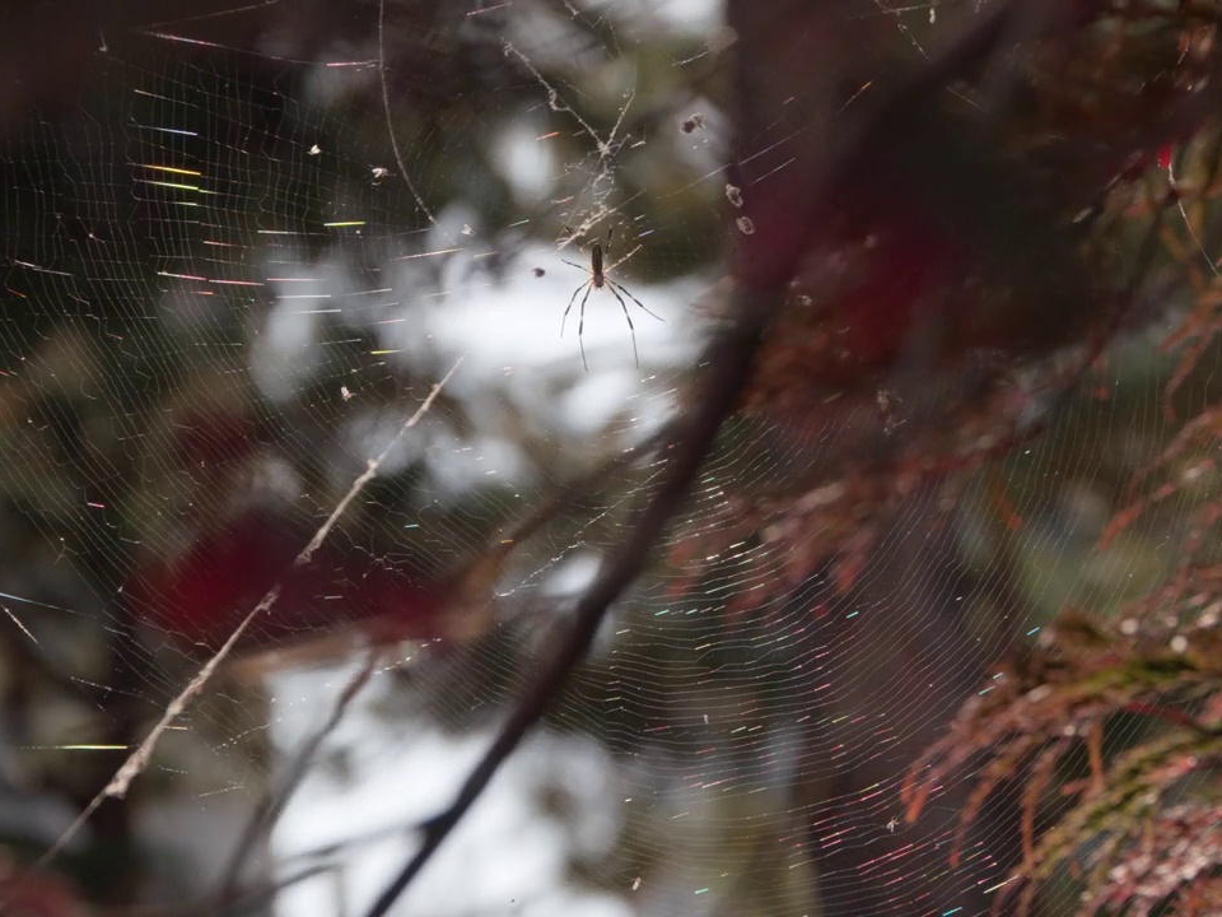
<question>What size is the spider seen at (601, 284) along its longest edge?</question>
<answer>Probably 0.059 meters.</answer>
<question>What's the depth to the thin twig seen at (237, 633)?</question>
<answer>Maybe 0.562 meters.</answer>
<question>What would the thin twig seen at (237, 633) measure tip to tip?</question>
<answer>Roughly 0.297 meters at its longest.</answer>
